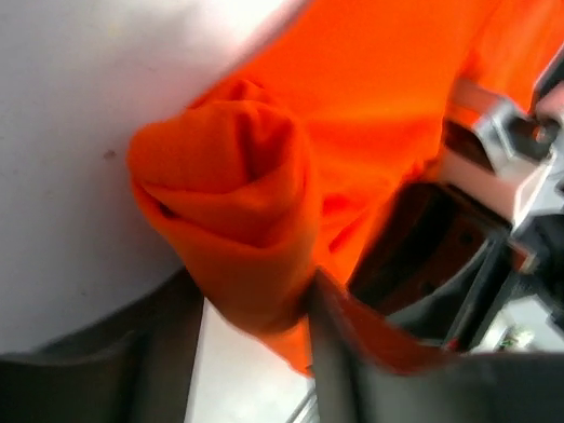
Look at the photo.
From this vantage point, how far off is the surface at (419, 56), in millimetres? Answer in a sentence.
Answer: The camera sees the surface at (419, 56) at a depth of 174 mm.
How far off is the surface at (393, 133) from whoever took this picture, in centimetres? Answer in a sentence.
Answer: Relative to the camera, the surface at (393, 133) sits at a depth of 18.1 cm.
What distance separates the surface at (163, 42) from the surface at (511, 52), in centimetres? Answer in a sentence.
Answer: Measured point to point, the surface at (163, 42) and the surface at (511, 52) are 21.4 cm apart.
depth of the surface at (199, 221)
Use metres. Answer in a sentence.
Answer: The surface at (199, 221) sits 0.107 m from the camera.
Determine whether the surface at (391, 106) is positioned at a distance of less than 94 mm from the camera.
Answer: no
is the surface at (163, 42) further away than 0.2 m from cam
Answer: no
